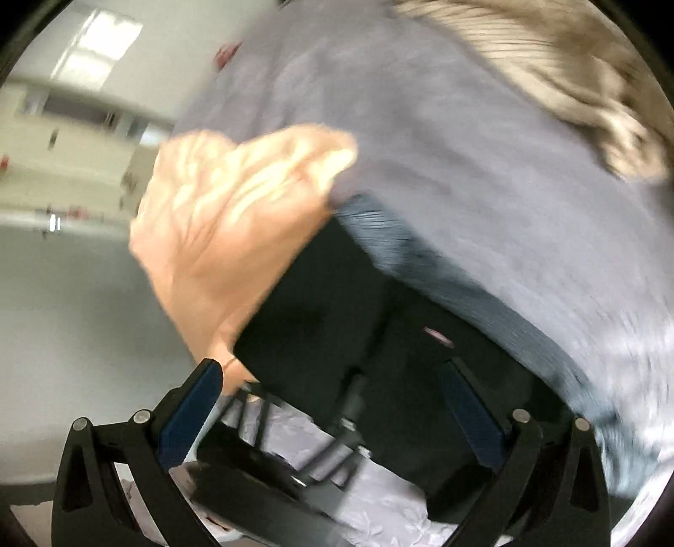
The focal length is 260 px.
Prompt: Give me the depth of the point at (193,108). Round it. Reply in plain English.
Response: The image puts the point at (193,108) at a depth of 45 cm.

Prompt: Check which of the point at (322,507) and the point at (408,290) is farther from the camera. Reply in plain English.
Response: As for the point at (322,507) and the point at (408,290), the farther away is the point at (408,290).

Prompt: Of the point at (452,188) and the point at (272,284), which one is farther from the camera? Reply in plain English.
Response: Between the point at (272,284) and the point at (452,188), the object deeper in the scene is the point at (272,284).

Prompt: How far back from the lens is the point at (130,182)? Round it. Reply in plain English.
Response: The point at (130,182) appears at a camera distance of 211 cm.

Prompt: What's the range from the camera to the point at (350,73)? Round it. Reply in plain English.
Response: The camera is separated from the point at (350,73) by 28 cm.

